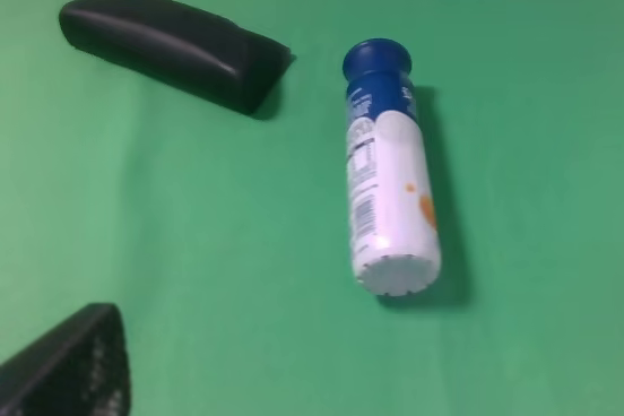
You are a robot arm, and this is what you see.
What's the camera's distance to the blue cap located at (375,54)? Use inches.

Somewhere near 18.4 in.

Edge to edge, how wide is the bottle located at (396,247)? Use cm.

4.8 cm, roughly.

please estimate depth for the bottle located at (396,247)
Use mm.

That's 376 mm.

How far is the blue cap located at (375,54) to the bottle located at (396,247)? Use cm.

Somewhere around 15.0 cm.

